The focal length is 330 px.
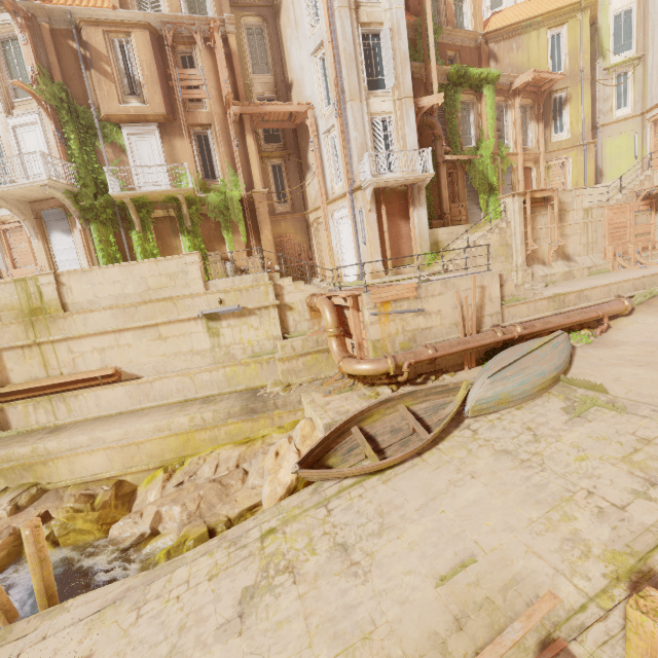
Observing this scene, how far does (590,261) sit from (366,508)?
18132 millimetres

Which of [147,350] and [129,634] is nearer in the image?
[129,634]

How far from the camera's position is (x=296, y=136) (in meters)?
20.0

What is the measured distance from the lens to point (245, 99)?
17500 millimetres

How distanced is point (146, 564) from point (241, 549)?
3644mm

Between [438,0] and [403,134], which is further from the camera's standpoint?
[438,0]

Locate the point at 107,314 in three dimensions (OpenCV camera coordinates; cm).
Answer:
(-845, -57, 1255)

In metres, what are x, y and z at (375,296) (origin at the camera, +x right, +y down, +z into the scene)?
(1.51, -1.05, 10.65)

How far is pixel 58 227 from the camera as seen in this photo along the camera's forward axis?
16312mm

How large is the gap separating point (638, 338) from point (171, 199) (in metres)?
20.7

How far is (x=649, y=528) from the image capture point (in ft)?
17.3

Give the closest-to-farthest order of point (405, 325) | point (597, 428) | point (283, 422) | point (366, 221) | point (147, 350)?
point (597, 428)
point (405, 325)
point (283, 422)
point (147, 350)
point (366, 221)

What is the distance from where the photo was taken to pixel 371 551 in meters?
6.52

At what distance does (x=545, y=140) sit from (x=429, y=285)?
66.3ft

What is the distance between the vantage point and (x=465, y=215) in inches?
826

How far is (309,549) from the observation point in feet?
23.0

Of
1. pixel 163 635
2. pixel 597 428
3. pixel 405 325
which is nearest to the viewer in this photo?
pixel 163 635

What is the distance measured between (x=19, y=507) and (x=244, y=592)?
29.0ft

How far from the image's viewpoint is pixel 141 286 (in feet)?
41.6

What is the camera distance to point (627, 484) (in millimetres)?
6113

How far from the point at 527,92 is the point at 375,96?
44.0ft

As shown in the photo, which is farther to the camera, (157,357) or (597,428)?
(157,357)

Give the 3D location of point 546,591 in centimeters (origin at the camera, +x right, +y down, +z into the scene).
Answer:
(326, 393, 493)
